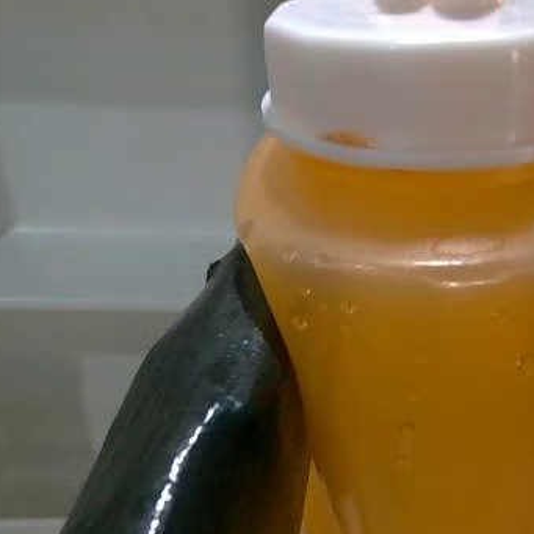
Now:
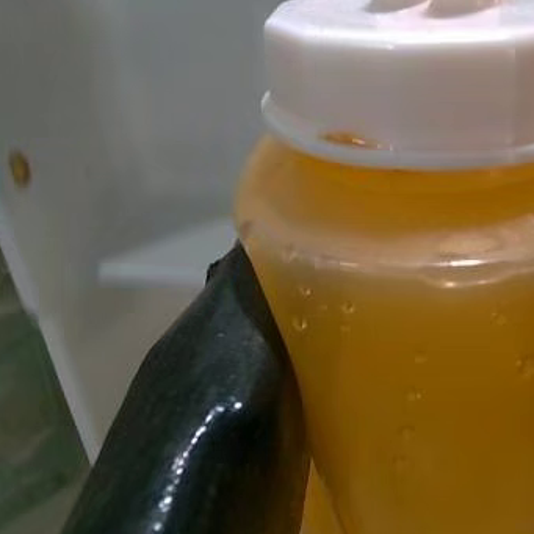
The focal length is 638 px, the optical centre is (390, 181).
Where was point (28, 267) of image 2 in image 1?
out of view
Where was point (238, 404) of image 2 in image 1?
on the gripper
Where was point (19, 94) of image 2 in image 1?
out of view
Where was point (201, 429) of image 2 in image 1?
on the gripper
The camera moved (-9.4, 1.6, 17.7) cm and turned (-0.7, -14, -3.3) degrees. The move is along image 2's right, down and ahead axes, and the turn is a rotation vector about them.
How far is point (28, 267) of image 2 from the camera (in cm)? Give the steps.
Match in image 1: out of view, so can't triangulate
Depth by eye ≈ 26.5 cm
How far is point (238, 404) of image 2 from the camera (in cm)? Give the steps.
Match in image 1: it moves with the camera, so can't triangulate
Depth by eye ≈ 5.7 cm
